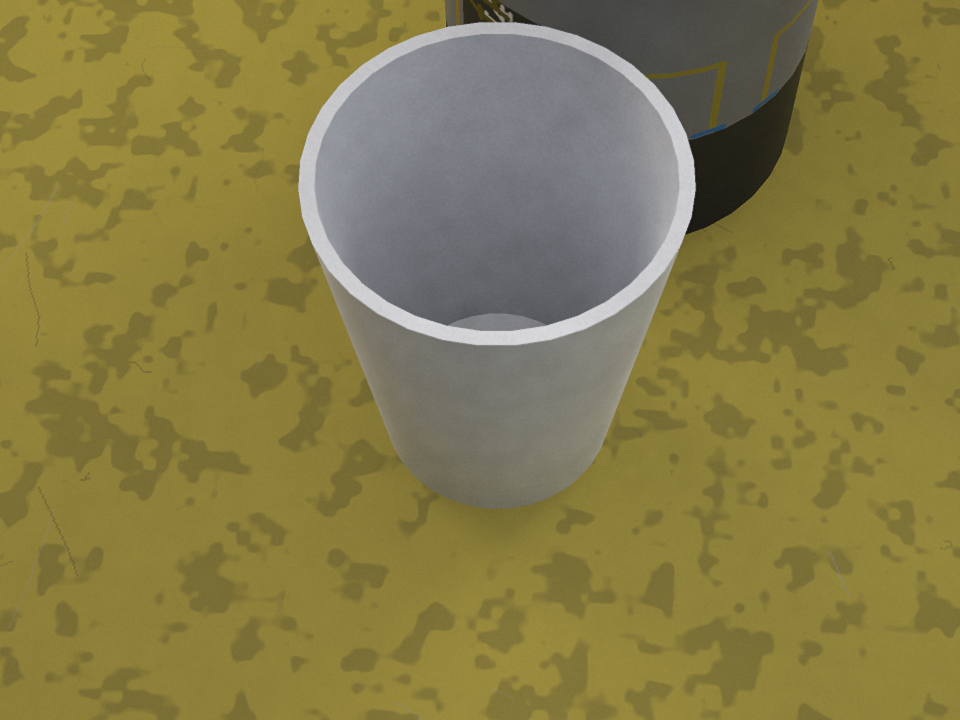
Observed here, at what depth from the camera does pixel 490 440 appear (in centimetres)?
35.9

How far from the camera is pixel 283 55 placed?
466 mm

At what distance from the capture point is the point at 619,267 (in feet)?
1.246

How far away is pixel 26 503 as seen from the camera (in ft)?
1.318

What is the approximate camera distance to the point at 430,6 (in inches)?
18.67

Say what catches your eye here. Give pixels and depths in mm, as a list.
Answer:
- cup [497, 237]: 399 mm

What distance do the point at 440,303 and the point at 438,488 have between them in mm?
44

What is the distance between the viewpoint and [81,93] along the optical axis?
461 millimetres

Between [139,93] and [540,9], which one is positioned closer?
[540,9]

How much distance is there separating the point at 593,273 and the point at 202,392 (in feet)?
0.319

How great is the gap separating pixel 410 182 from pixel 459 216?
0.020 meters

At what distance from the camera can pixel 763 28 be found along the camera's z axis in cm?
37.8

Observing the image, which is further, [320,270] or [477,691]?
[320,270]

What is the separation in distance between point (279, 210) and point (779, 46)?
5.16 inches

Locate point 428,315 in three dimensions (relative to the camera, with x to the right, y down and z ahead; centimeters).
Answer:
(-1.2, -1.0, 41.2)

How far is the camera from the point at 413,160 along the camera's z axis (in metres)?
0.372

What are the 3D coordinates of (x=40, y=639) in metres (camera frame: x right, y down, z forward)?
(-0.096, 0.061, 0.385)
